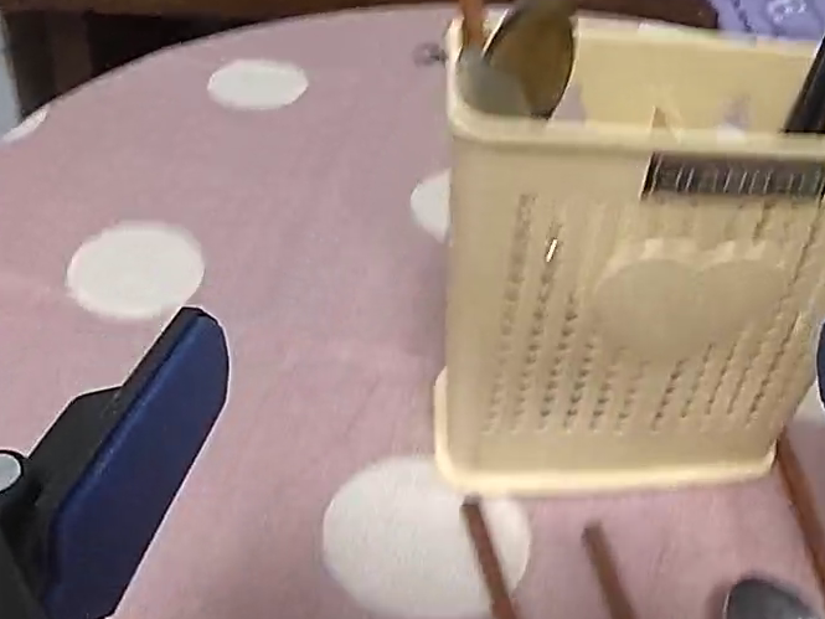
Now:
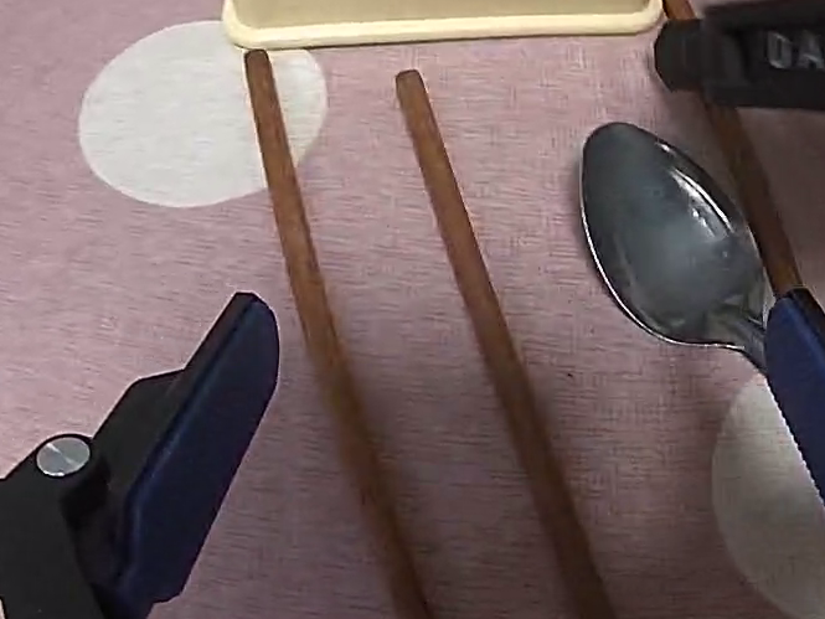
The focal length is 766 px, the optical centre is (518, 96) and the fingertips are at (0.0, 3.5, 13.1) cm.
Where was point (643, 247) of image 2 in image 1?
out of view
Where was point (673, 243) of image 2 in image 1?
out of view
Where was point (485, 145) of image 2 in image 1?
[649, 582]
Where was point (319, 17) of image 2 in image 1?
[518, 470]
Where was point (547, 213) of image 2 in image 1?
out of view
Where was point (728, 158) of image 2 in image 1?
[819, 578]
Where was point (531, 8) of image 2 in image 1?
[679, 465]
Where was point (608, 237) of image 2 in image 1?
out of view
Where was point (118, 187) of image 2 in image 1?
[364, 601]
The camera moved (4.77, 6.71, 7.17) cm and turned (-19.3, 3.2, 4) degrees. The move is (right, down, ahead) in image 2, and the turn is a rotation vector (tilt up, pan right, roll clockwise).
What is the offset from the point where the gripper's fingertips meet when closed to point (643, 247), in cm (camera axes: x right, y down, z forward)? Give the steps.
In image 1: out of view, so can't triangulate
Estimated depth ~ 15.7 cm
Right of the camera = (x - centre x) * depth / focal length = (643 - 518) * 15.7 / 766 = 2.6 cm
Down from the camera = (y - centre y) * depth / focal length = (247 - 96) * 15.7 / 766 = 3.1 cm
Offset = (right, down, depth) - fingertips = (2.6, 3.1, 15.7) - (0.0, 3.5, 13.1) = (2.6, -0.4, 2.6) cm
Between the fingers? no
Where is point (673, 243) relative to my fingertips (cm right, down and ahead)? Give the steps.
In image 1: out of view, so can't triangulate
Estimated depth ~ 15.6 cm
Right of the camera = (x - centre x) * depth / focal length = (673 - 518) * 15.6 / 766 = 3.2 cm
Down from the camera = (y - centre y) * depth / focal length = (243 - 96) * 15.6 / 766 = 3.0 cm
Offset = (right, down, depth) - fingertips = (3.2, 3.0, 15.6) - (0.0, 3.5, 13.1) = (3.2, -0.5, 2.5) cm
Between the fingers? no
